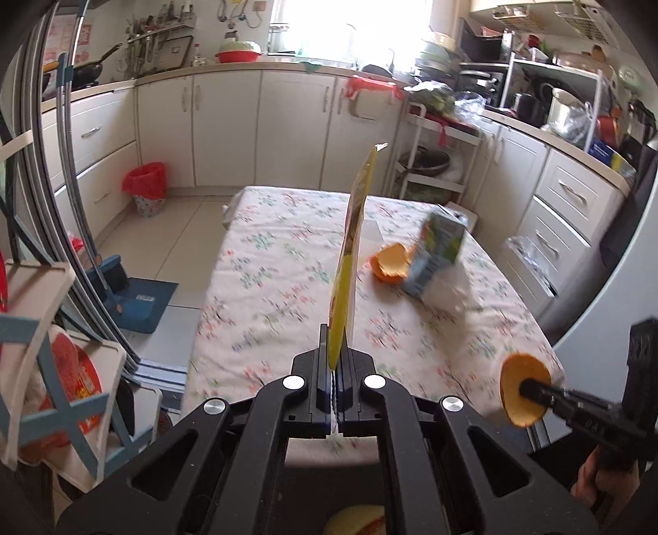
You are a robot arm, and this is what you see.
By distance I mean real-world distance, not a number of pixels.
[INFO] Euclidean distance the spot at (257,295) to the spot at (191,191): 134 centimeters
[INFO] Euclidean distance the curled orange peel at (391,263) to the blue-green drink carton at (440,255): 9 centimeters
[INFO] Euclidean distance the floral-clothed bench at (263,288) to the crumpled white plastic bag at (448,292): 24 centimeters
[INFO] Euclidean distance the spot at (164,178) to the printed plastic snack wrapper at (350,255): 144 centimeters
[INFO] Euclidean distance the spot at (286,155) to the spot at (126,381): 124 centimeters
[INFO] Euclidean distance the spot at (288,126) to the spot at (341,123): 27 centimeters
